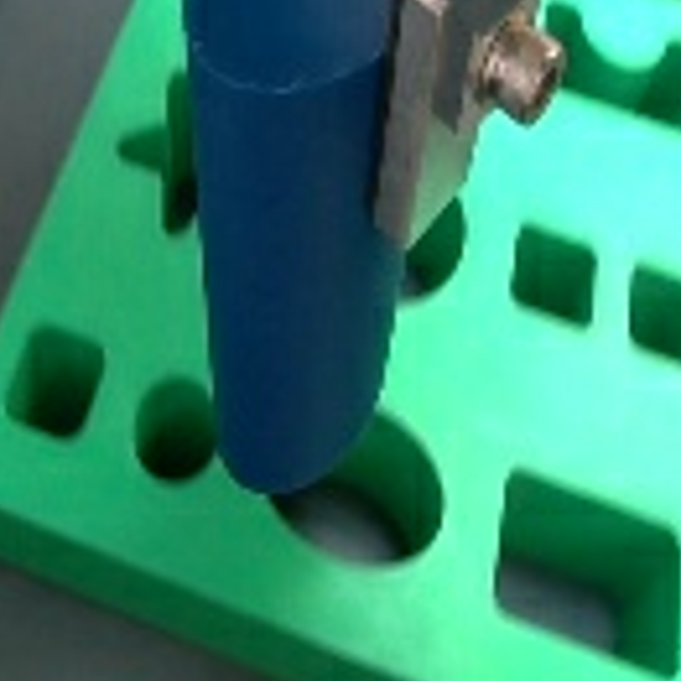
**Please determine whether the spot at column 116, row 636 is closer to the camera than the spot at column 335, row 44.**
No.

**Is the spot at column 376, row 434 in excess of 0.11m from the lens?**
Yes.

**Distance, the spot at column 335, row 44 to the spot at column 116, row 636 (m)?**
0.196

